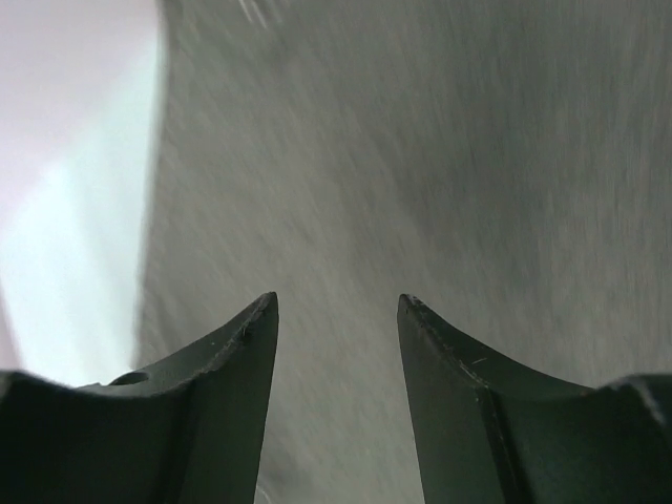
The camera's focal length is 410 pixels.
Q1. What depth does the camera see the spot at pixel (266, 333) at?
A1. 12.1 centimeters.

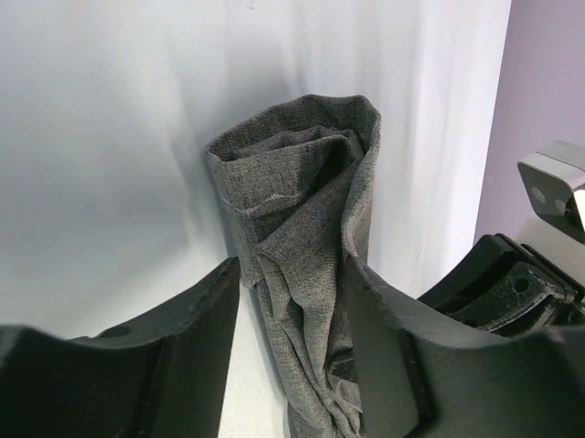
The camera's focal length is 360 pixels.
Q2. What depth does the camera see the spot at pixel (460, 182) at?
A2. 48.6 centimeters.

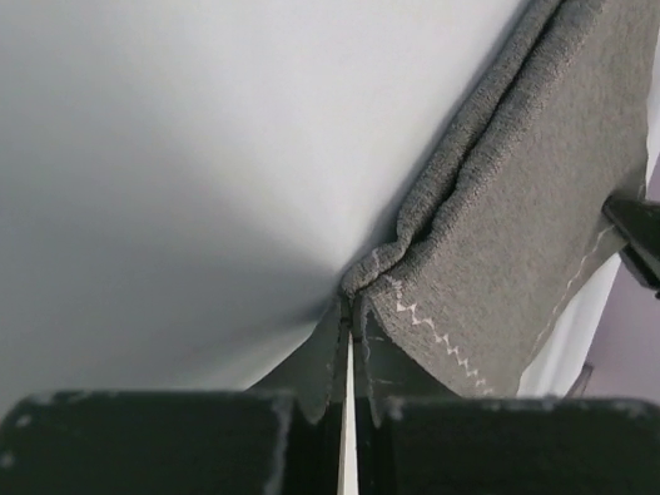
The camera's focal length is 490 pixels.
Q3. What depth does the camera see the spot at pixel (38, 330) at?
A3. 8.2 centimeters.

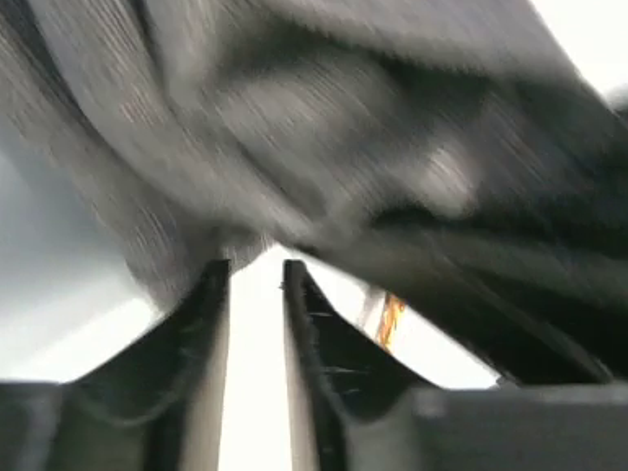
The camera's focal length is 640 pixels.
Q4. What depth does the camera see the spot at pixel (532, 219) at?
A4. 10.4 centimeters.

